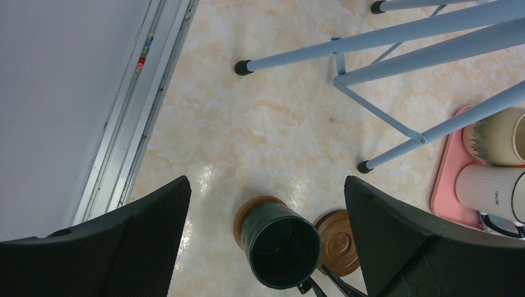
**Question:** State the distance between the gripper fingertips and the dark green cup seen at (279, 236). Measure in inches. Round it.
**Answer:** Around 11 inches to the dark green cup seen at (279, 236).

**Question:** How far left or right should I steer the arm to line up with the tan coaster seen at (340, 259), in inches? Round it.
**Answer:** My estimate is 5 inches to the right.

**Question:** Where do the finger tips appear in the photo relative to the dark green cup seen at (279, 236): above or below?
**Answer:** The finger tips appear above the dark green cup seen at (279, 236) in the photo.

